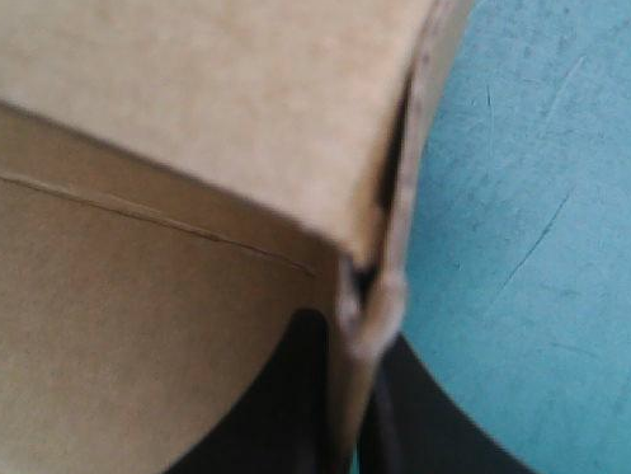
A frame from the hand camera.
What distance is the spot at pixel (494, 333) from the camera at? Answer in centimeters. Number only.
24.6
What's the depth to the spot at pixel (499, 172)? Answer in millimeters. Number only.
235
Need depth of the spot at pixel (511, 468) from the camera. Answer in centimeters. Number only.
7.2
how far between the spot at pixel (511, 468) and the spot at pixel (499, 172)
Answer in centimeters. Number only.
17.8
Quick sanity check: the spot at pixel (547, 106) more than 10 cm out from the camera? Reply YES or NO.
YES
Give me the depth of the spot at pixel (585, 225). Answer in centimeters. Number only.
23.5
